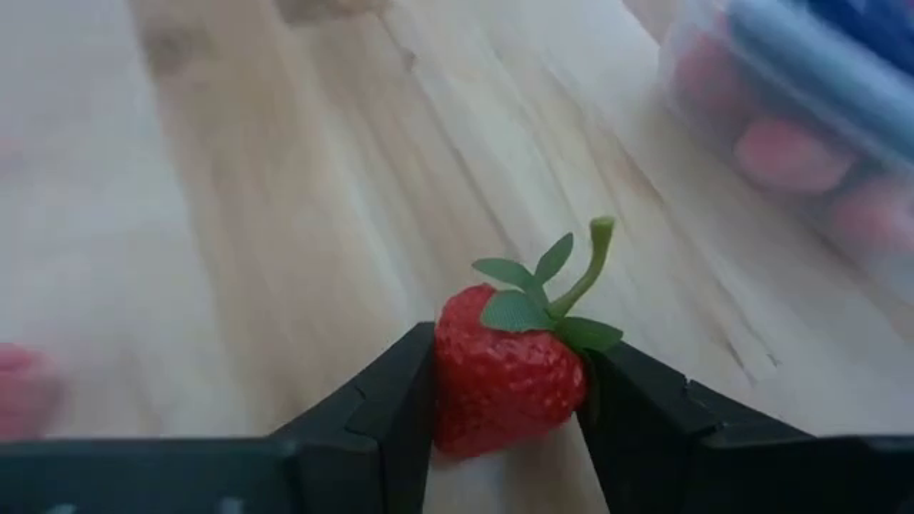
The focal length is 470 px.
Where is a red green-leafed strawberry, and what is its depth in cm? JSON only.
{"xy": [511, 344], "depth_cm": 8.7}
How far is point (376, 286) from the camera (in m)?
0.122
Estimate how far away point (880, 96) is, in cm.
10.8
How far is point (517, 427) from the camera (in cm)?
8.8
